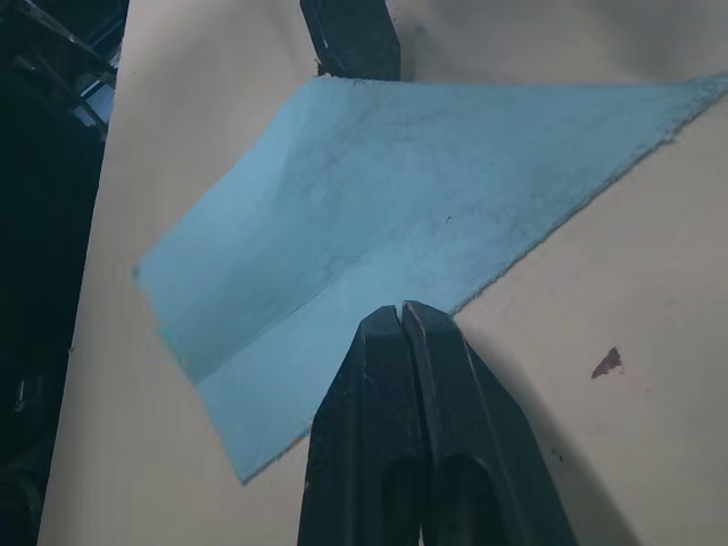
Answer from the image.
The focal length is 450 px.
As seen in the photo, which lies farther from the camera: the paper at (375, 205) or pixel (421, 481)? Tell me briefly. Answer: It's the paper at (375, 205).
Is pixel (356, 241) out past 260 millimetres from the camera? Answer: no
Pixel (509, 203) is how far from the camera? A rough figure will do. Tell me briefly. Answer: 103 millimetres or so.
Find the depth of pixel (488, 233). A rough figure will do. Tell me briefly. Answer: Around 101 millimetres.
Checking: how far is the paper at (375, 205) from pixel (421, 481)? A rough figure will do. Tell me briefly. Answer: They're about 75 millimetres apart.
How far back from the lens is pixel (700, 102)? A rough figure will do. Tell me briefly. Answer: 91 millimetres from the camera.
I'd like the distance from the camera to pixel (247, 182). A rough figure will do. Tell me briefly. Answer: Maybe 153 millimetres.
